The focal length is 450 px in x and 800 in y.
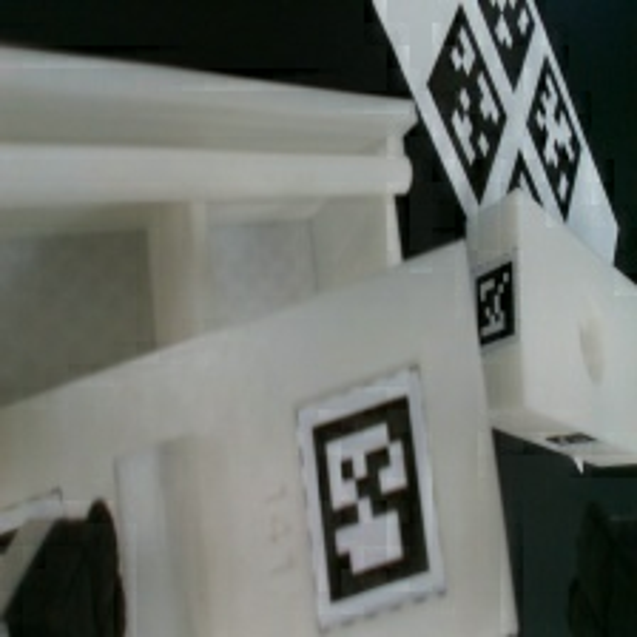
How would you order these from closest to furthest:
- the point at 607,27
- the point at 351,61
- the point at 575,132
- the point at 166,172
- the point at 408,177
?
1. the point at 166,172
2. the point at 408,177
3. the point at 351,61
4. the point at 575,132
5. the point at 607,27

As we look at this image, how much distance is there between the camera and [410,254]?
209 mm

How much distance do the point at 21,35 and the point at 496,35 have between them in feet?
0.802

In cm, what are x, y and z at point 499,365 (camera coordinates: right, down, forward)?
(8.1, 1.3, 20.6)

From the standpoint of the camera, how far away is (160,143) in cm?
10.0

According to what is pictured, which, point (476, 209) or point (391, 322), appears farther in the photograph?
point (476, 209)

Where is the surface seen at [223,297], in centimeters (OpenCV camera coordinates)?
(-3.4, -0.3, 15.1)

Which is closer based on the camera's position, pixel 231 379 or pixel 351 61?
pixel 231 379

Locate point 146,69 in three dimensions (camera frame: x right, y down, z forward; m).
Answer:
(-0.036, -0.028, 0.092)

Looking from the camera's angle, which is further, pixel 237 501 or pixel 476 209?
pixel 476 209

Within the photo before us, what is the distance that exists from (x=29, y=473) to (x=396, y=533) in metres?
0.065

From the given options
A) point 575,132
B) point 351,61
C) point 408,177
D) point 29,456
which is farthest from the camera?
point 575,132

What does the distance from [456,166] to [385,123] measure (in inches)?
4.67

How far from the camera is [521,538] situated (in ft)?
0.753

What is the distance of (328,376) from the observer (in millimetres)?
91

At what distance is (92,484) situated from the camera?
0.081 metres

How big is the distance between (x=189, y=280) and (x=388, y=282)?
0.156 ft

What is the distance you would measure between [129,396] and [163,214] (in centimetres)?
4.6

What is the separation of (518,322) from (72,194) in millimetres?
178

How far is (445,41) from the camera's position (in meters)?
0.244

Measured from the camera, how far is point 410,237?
21.0 cm

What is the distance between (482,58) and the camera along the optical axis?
0.261 m

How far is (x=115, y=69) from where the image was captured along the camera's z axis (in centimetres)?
8.8
